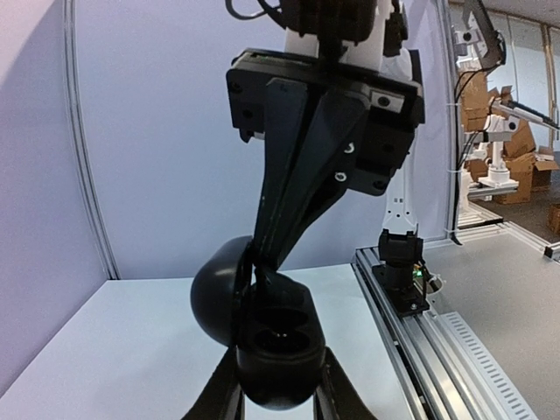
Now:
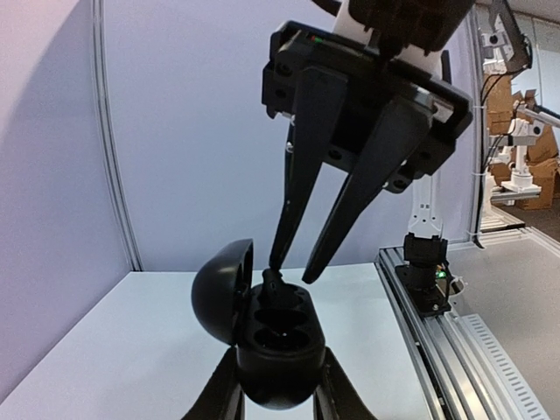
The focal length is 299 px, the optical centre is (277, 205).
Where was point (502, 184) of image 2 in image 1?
[479, 180]
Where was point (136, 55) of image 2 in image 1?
[108, 60]
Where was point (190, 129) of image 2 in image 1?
[161, 134]
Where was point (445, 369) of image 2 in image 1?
[425, 368]
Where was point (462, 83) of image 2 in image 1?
[435, 81]
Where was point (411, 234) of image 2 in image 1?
[386, 230]
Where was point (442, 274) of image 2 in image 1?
[420, 272]
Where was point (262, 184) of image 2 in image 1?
[235, 188]
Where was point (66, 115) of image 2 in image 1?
[38, 124]
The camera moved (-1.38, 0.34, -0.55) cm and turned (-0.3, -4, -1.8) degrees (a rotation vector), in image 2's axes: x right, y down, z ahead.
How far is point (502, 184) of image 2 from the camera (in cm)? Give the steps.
Same point in image 1: (479, 180)
Lens distortion: too large to triangulate
Depth ≈ 112.8 cm
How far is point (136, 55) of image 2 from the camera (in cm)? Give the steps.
Same point in image 1: (108, 60)
Lens distortion: too large to triangulate
Depth ≈ 69.7 cm
